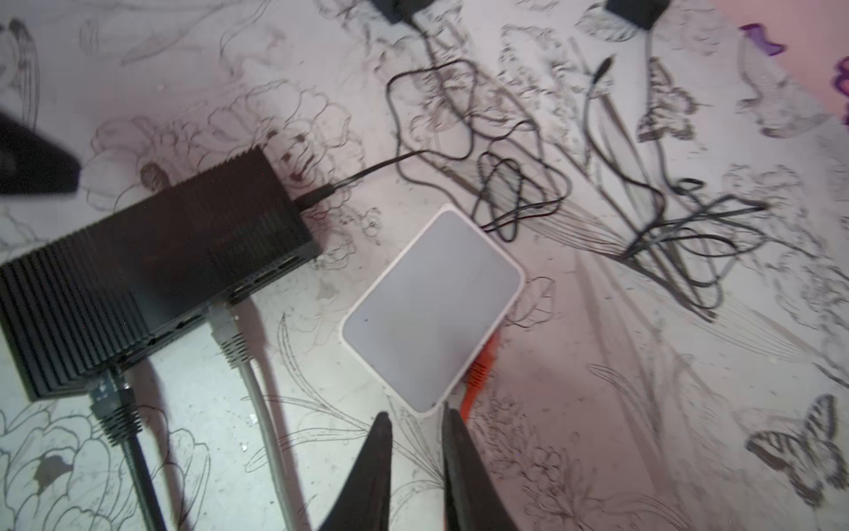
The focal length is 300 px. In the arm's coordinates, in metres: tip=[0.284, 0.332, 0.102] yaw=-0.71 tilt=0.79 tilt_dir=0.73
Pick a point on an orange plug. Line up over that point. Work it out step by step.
Orange plug: pixel (478, 372)
Going straight down, the gripper lands at: (396, 402)
Error right in the image: about 0.051 m
Error up in the image: about 0.013 m
Image right, in the arm's axes = (cos(yaw), sin(yaw)) = (cos(-0.71), sin(-0.71)) = (0.758, -0.652)
Image up, in the arm's axes = (-sin(yaw), cos(yaw)) = (0.652, 0.758)
Move = error right * image right + error up * image up = 0.051 * (0.758, -0.652) + 0.013 * (0.652, 0.758) = (0.047, -0.023) m
New position = tip + move = (0.284, 0.332) + (0.047, -0.023) = (0.331, 0.309) m
Distance to move = sqrt(0.047^2 + (-0.023)^2) = 0.052 m
Lined up before the move (within 0.02 m)? 0.052 >= 0.02, so no
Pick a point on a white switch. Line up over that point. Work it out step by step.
White switch: pixel (431, 303)
Going straight down, the gripper lands at: (396, 402)
Error right in the image: about 0.020 m
Error up in the image: about 0.049 m
Image right, in the arm's axes = (cos(yaw), sin(yaw)) = (cos(-0.71), sin(-0.71)) = (0.758, -0.652)
Image up, in the arm's axes = (-sin(yaw), cos(yaw)) = (0.652, 0.758)
Move = error right * image right + error up * image up = 0.020 * (0.758, -0.652) + 0.049 * (0.652, 0.758) = (0.047, 0.024) m
New position = tip + move = (0.284, 0.332) + (0.047, 0.024) = (0.331, 0.356) m
Distance to move = sqrt(0.047^2 + 0.024^2) = 0.053 m
Lined up before the move (within 0.02 m)? 0.053 >= 0.02, so no
